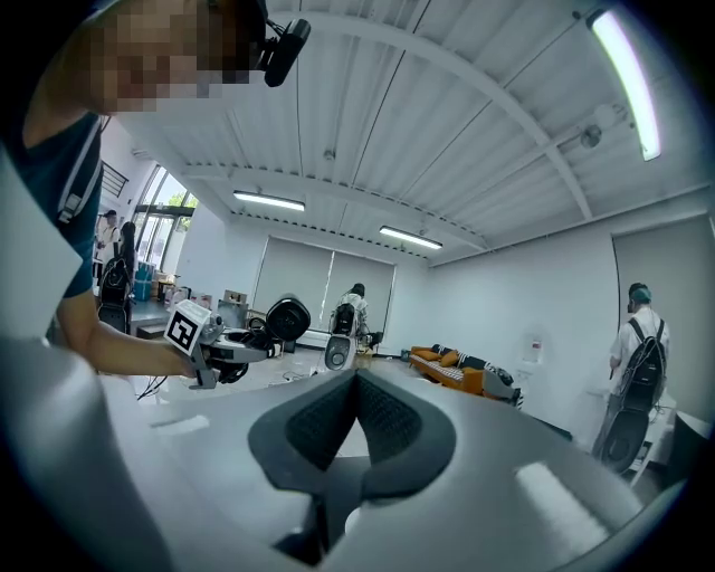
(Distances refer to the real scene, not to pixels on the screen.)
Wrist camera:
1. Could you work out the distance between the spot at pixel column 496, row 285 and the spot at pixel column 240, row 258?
Around 574 cm
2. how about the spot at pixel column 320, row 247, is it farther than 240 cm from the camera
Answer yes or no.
Yes
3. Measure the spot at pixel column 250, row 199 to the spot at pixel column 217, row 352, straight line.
Around 291 cm
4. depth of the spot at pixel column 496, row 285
Around 267 cm
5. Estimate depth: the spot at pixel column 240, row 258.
Around 378 cm
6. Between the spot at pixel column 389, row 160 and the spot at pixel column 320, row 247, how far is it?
Around 302 cm
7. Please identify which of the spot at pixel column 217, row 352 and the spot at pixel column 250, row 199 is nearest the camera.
The spot at pixel column 217, row 352
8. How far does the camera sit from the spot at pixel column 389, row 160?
Around 165 cm
